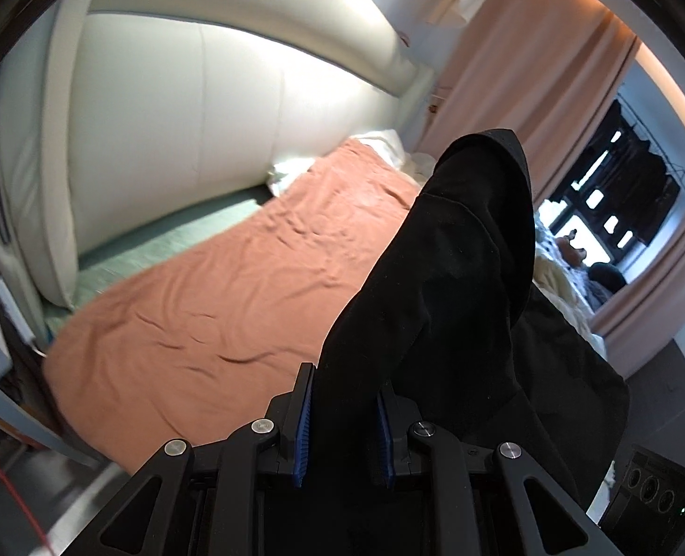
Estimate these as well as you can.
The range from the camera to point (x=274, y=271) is five hundred sixty-seven millimetres.
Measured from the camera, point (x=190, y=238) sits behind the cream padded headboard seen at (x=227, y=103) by eighty-four millimetres.
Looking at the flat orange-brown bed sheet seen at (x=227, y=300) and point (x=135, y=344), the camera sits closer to point (x=135, y=344).
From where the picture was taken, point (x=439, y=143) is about one thousand four hundred seventy-four millimetres away.
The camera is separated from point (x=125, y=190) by three hundred forty-one millimetres.
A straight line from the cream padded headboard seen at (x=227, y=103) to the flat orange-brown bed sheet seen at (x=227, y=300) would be three hundred sixty-five millimetres long.
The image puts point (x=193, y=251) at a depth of four hundred ninety-seven millimetres.
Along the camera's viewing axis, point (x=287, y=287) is five hundred fifty-six millimetres out.
